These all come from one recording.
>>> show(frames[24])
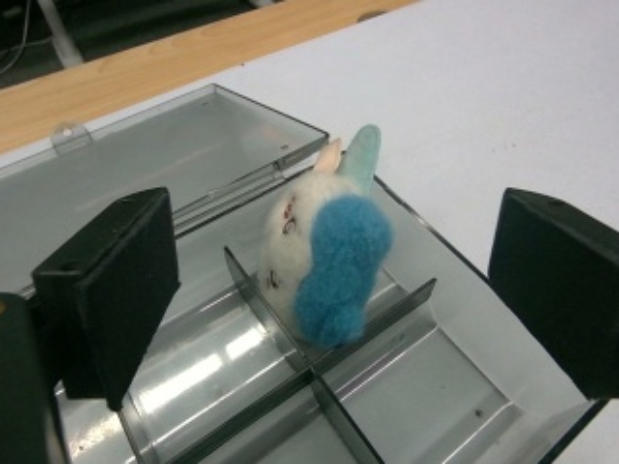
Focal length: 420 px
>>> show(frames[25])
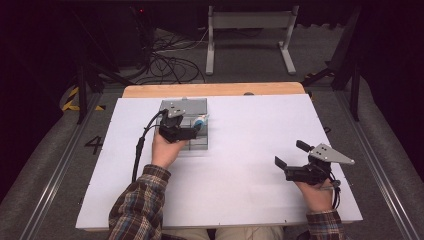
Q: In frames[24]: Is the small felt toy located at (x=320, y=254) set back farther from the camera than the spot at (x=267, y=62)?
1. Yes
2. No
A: 2
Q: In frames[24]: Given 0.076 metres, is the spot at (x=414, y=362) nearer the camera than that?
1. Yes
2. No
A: 2
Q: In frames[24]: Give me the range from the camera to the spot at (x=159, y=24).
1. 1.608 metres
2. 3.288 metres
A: 1
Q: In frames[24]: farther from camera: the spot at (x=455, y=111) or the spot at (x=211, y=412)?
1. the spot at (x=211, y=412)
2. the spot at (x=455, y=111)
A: 2
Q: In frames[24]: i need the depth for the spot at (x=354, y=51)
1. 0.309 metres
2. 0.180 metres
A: 1
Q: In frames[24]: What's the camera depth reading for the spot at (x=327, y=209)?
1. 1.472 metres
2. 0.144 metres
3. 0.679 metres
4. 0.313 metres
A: 2
